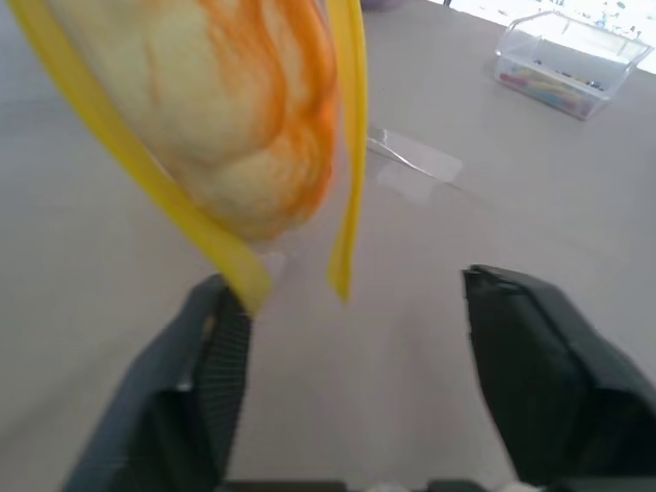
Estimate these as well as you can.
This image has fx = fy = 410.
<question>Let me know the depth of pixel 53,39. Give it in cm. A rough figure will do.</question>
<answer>6 centimeters</answer>
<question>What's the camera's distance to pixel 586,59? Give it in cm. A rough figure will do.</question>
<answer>38 centimeters</answer>
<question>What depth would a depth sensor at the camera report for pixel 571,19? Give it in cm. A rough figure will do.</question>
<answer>39 centimeters</answer>
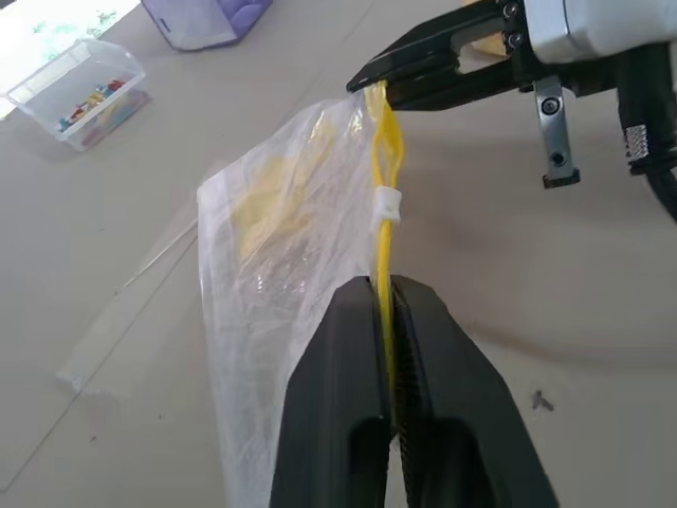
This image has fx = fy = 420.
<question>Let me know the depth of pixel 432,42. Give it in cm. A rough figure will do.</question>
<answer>17 centimeters</answer>
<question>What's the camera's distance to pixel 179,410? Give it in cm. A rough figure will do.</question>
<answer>20 centimeters</answer>
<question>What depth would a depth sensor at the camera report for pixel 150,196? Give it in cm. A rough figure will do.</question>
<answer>31 centimeters</answer>
